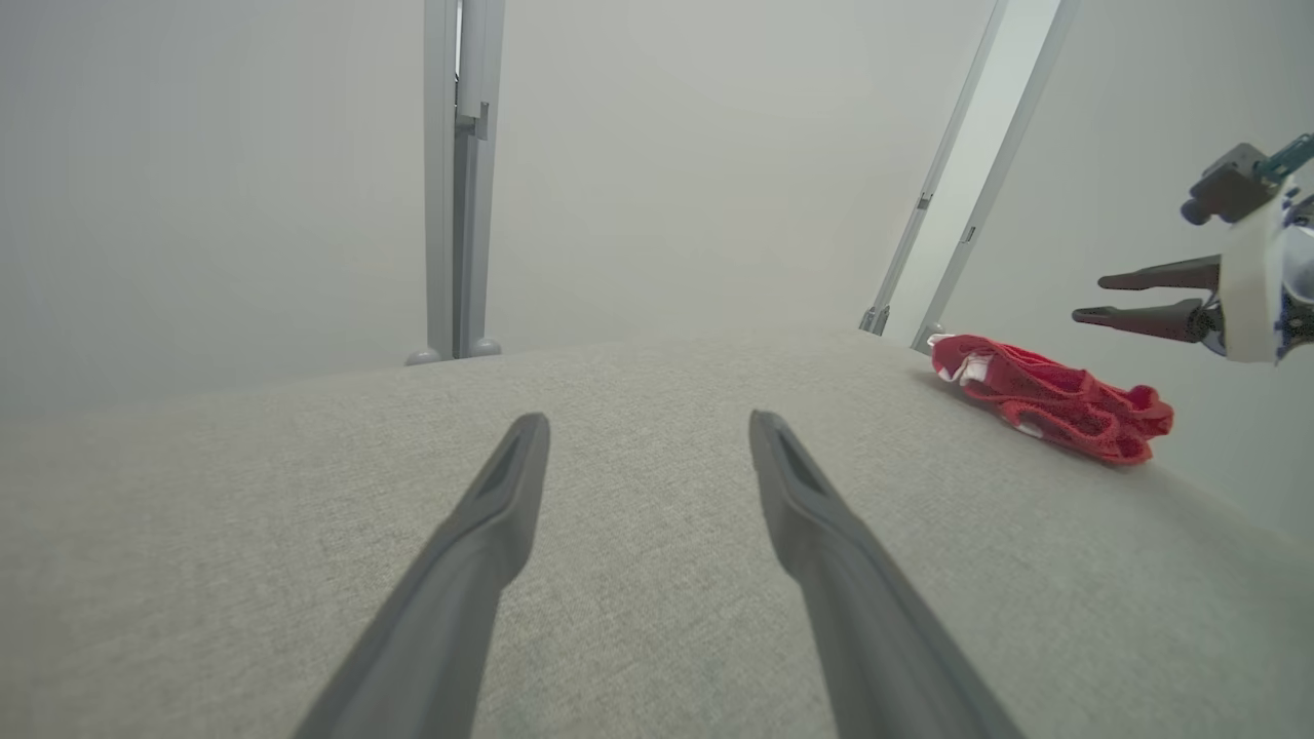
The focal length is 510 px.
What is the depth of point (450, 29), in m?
0.443
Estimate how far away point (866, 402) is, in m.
0.337
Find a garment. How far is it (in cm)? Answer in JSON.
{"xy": [1047, 400], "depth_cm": 33.3}
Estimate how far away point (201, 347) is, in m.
0.429
